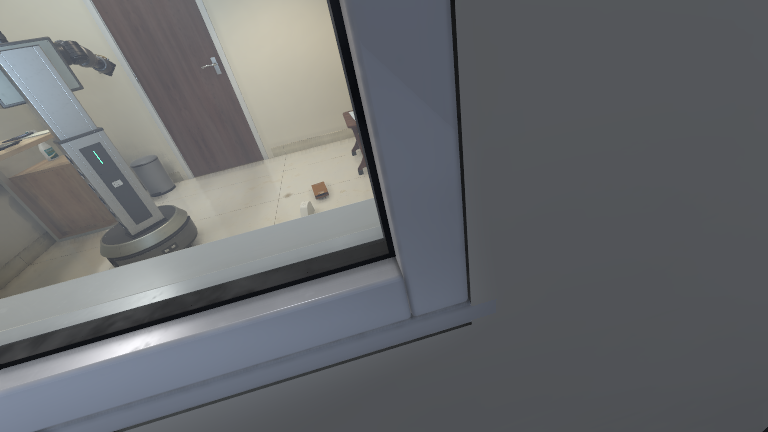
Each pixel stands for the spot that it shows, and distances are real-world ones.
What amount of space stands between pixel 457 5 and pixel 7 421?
403 millimetres

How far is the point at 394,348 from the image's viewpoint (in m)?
0.275

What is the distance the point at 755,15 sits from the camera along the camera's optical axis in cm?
18.2

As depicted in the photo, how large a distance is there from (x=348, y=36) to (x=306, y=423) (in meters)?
0.336

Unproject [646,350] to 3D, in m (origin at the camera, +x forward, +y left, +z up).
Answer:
(0.376, -0.315, -0.162)

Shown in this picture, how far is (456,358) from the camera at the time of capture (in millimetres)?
303

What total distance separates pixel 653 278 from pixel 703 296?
0.319 feet

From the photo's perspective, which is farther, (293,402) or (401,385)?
(401,385)

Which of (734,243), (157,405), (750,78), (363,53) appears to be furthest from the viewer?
(734,243)

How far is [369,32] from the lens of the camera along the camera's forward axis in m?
0.147

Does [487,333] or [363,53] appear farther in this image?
[487,333]

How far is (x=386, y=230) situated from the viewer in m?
0.237

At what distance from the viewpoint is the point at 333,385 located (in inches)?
11.21

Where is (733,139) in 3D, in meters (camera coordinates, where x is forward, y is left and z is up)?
(0.229, -0.255, 0.056)

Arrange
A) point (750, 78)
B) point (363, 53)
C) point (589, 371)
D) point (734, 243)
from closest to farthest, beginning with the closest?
point (363, 53), point (750, 78), point (734, 243), point (589, 371)

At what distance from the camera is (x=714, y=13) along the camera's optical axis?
0.580 feet

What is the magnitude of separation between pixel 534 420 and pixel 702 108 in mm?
400

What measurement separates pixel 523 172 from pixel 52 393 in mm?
361

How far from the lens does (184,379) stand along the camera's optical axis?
242 millimetres

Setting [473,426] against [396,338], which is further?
[473,426]

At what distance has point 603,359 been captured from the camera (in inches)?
14.40

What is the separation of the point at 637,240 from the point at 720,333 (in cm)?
27.5

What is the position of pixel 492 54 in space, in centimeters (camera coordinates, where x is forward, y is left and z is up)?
(16.4, -5.7, 8.4)
